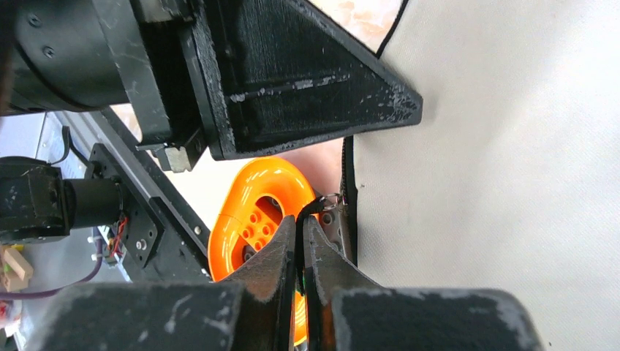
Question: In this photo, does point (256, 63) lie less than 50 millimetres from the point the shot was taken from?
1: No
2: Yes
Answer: 1

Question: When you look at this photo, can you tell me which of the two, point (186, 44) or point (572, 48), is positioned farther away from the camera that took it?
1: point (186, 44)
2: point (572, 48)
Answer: 2

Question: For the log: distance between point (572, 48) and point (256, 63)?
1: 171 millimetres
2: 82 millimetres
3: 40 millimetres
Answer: 1

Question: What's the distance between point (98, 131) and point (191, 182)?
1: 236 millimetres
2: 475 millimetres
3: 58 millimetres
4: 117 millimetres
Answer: 1

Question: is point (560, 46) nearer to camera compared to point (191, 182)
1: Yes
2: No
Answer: 1

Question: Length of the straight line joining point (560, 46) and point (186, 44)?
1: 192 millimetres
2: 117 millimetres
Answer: 1

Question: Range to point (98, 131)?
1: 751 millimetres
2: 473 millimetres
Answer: 2

